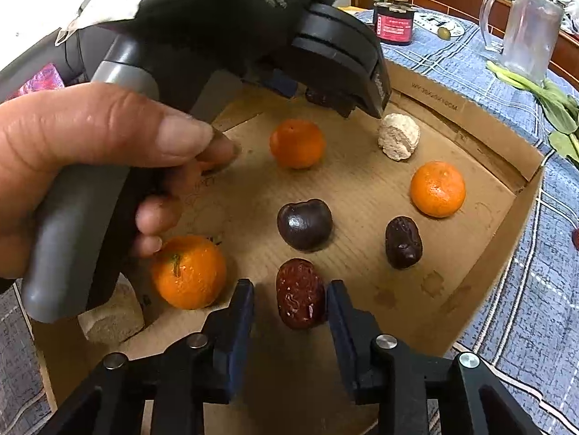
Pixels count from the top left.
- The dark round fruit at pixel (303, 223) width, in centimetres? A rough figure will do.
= 3
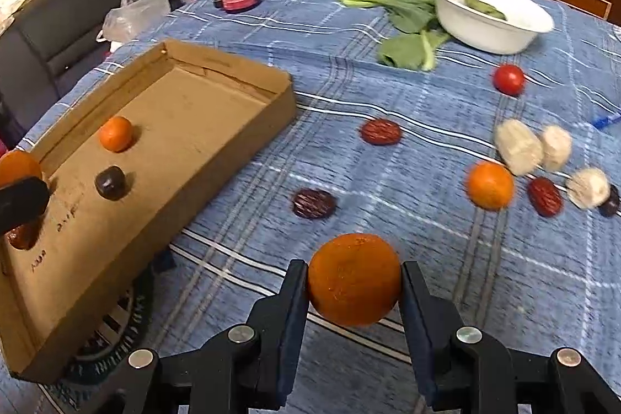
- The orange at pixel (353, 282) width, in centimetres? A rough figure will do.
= 3
